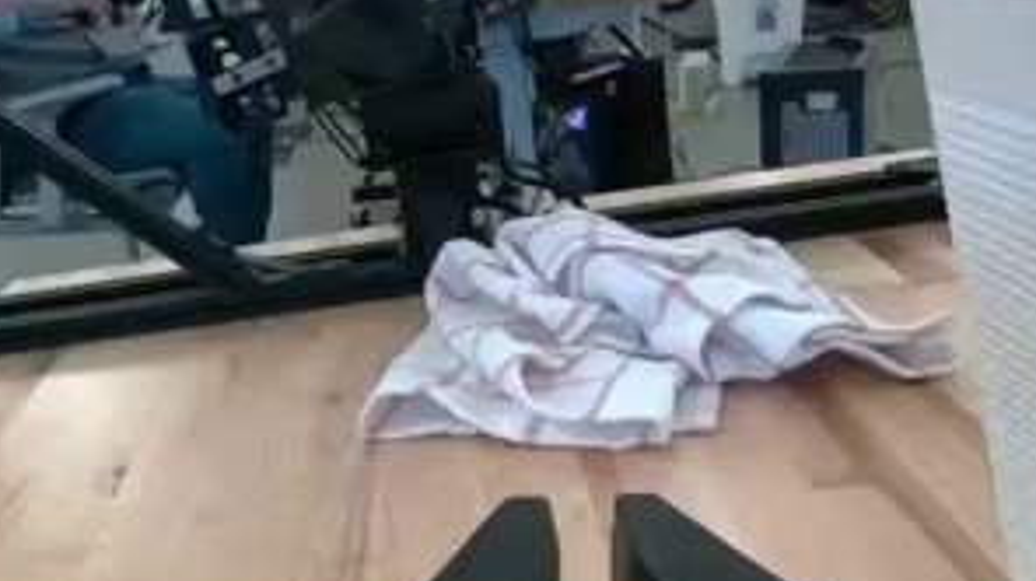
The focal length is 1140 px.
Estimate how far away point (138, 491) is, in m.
0.580
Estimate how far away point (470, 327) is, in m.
0.647
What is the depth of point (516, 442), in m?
0.568
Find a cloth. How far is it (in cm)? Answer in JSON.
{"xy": [589, 337], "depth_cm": 63.0}
